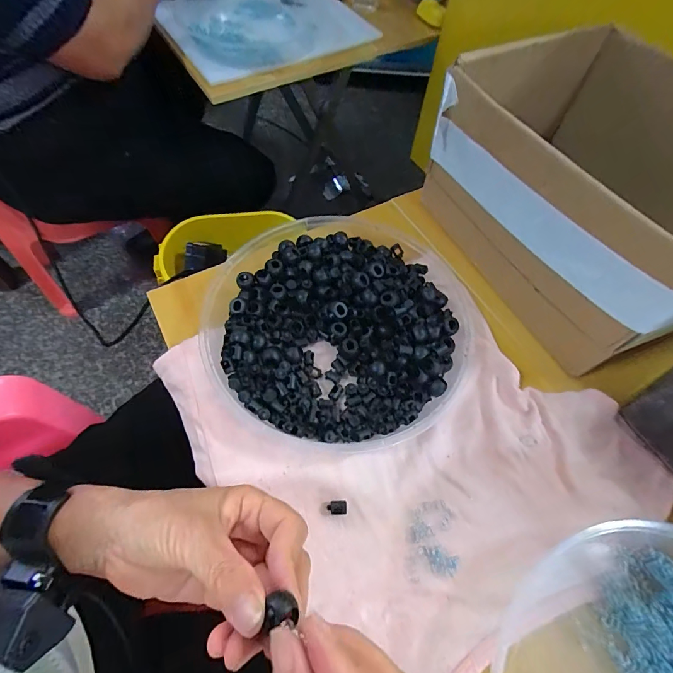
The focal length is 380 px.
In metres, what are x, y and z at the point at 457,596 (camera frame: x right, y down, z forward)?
(0.084, 0.181, 0.262)

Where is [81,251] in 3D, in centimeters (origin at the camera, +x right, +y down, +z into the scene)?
(-69.4, -23.3, 102.4)

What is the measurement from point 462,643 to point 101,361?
2.998 ft

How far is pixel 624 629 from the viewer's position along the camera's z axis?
0.251 m

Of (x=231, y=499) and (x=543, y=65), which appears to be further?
(x=543, y=65)

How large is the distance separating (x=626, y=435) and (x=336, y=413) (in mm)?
250

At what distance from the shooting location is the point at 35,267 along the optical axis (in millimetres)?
819

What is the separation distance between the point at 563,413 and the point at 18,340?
1103 millimetres

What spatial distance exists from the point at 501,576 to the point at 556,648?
0.049 m

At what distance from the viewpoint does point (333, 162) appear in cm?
129.7

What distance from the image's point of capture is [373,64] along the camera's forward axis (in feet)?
4.489

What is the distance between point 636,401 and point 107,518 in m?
0.396

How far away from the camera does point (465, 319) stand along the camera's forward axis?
0.370m

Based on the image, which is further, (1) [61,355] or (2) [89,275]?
(2) [89,275]

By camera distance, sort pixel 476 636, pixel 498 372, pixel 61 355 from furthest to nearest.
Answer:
pixel 61 355
pixel 498 372
pixel 476 636

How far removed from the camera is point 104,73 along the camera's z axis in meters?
0.508

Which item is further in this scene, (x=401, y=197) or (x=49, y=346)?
(x=49, y=346)

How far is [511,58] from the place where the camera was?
36.6cm

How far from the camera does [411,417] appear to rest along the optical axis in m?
0.305

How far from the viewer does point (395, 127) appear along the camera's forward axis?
1630mm

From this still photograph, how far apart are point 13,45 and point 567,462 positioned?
0.746 meters

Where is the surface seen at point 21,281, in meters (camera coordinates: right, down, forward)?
(-0.789, -0.138, 0.940)

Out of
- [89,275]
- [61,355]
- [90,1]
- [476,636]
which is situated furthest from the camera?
[89,275]
